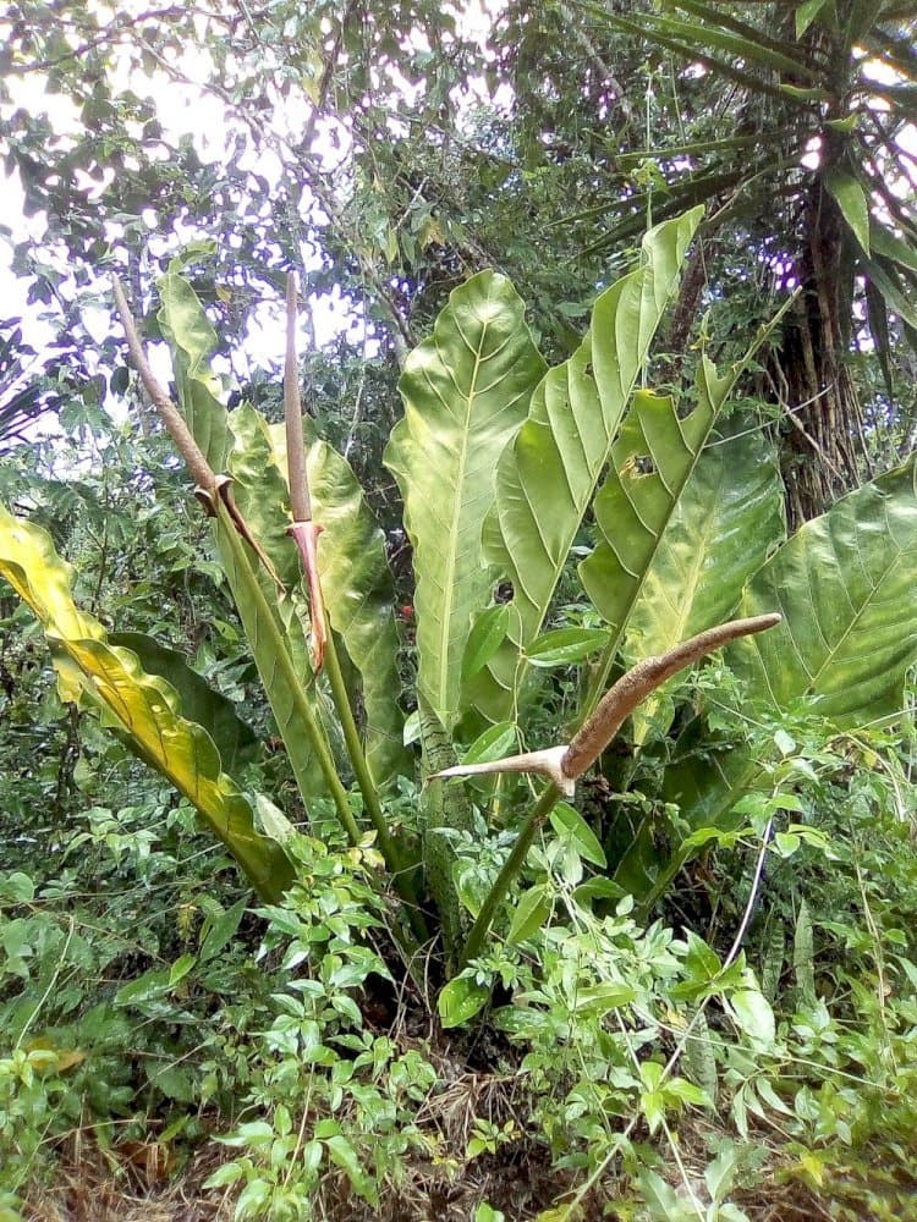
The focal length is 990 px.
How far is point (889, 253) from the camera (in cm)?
206.7
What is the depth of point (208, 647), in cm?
199.4
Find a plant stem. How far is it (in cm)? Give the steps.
Position in the image: (291, 677)
Edge pixels: (218, 501), (357, 843)
Apparent size = sqrt((357 - 218)^2 + (843 - 501)^2) = 369 px
Physical size: about 51.5 cm
Depth = focal length * physical size / apparent size = 990 * 51.5 / 369 = 138.2 cm
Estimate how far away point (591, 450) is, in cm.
147.6
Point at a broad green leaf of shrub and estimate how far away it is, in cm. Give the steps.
Position in the image: (571, 451)
Edge pixels: (472, 700), (696, 209)
Apparent size = sqrt((696 - 472)^2 + (700 - 209)^2) = 540 px
Physical size: about 80.2 cm
Depth = focal length * physical size / apparent size = 990 * 80.2 / 540 = 147.0 cm
